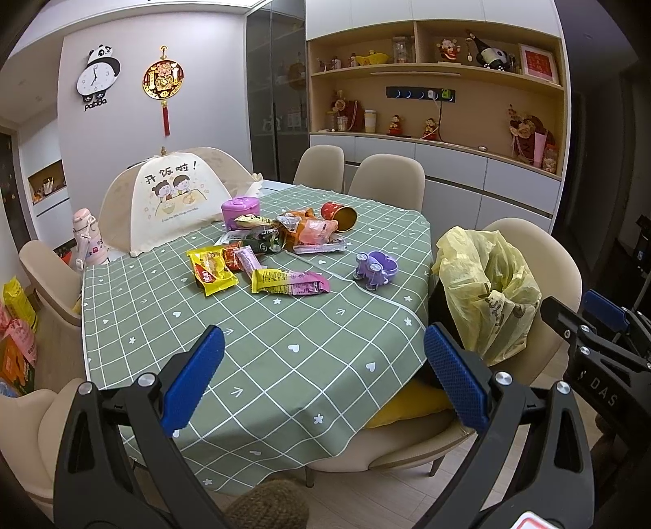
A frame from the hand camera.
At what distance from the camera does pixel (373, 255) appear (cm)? Roughly 46.6cm from the viewpoint.
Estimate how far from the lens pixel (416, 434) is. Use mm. Around 450mm.
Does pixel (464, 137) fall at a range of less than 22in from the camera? no
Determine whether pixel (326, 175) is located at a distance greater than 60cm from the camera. yes
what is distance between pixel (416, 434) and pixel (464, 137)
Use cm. They're about 152.8cm apart.
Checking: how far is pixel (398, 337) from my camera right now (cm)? Around 34.3cm.
